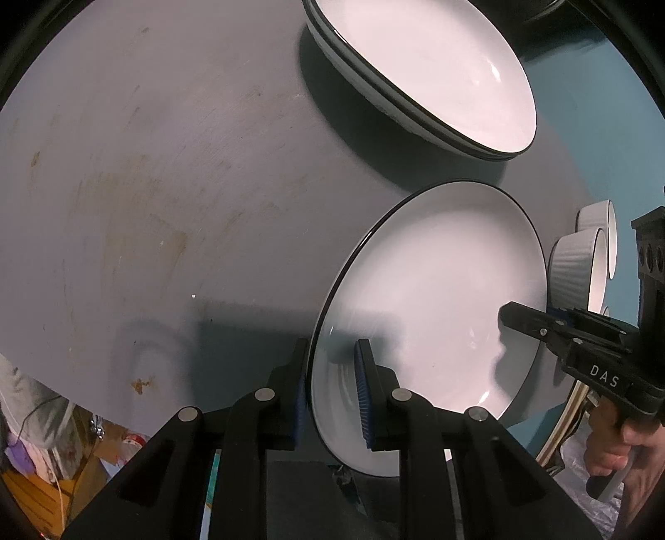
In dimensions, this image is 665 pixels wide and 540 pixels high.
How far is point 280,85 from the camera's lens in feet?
0.308

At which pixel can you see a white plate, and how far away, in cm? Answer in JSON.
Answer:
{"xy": [432, 308], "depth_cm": 12.5}

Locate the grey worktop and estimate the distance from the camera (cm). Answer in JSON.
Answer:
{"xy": [166, 166], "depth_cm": 8.4}

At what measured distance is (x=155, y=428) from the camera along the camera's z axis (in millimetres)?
94

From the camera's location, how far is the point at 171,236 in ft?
0.295

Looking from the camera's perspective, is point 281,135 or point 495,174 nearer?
point 281,135

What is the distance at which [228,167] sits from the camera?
9.4cm

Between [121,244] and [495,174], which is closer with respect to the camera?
[121,244]

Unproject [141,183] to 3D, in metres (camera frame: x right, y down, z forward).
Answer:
(-0.081, -0.042, 0.081)

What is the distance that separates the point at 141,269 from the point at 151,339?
0.031 m

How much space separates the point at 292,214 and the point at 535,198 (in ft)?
0.713

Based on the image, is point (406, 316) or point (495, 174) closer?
point (406, 316)

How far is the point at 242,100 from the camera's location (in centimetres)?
9.0

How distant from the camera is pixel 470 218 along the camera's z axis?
0.117 meters

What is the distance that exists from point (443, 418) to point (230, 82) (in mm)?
159

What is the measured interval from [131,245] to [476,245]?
17.2 centimetres

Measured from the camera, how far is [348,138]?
109mm

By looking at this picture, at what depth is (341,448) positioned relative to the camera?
0.099 metres

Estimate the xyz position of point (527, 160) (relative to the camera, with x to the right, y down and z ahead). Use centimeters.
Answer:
(17.8, -10.9, 16.0)
